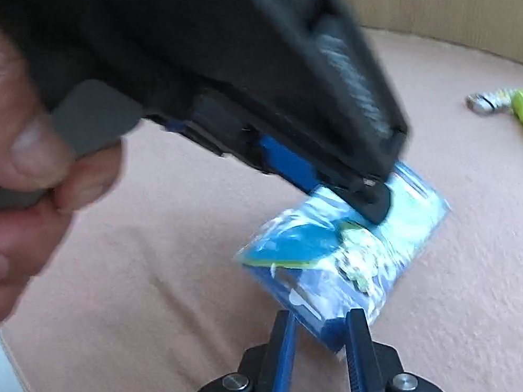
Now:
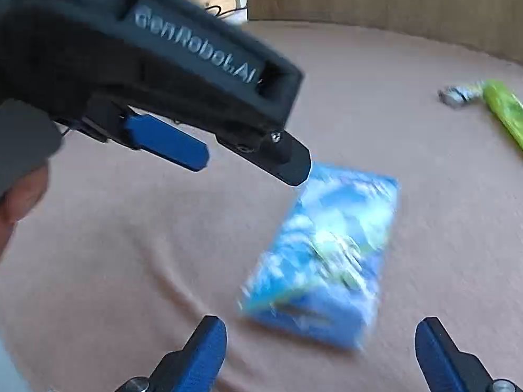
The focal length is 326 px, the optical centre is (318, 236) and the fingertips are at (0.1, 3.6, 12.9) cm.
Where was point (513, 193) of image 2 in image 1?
out of view
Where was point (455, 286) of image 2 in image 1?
[485, 308]
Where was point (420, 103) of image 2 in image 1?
[448, 110]
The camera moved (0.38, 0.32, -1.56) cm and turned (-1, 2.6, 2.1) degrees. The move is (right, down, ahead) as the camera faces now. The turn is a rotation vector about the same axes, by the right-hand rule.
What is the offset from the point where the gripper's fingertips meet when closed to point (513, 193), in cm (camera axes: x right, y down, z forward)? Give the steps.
Same point in image 1: out of view, so can't triangulate
Estimated depth ~ 21.1 cm
Right of the camera ~ 14.6 cm
Down from the camera ~ -3.2 cm
Offset = (right, down, depth) - fingertips = (14.6, -3.2, 21.1) - (0.1, 3.6, 12.9) = (14.5, -6.8, 8.2) cm
Between the fingers? no
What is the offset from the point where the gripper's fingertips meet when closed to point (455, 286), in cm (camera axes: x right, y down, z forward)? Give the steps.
Same point in image 1: (485, 308)
Lens distortion: too large to triangulate
Estimated depth ~ 16.8 cm
Right of the camera ~ 7.6 cm
Down from the camera ~ 2.8 cm
Offset = (right, down, depth) - fingertips = (7.6, 2.8, 16.8) - (0.1, 3.6, 12.9) = (7.5, -0.8, 3.9) cm
Between the fingers? no
